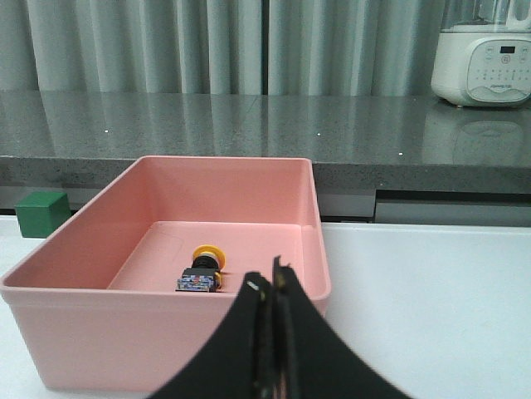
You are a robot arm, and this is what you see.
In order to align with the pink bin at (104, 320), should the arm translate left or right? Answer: I'd say left.
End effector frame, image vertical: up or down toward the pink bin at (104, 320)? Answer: The answer is down.
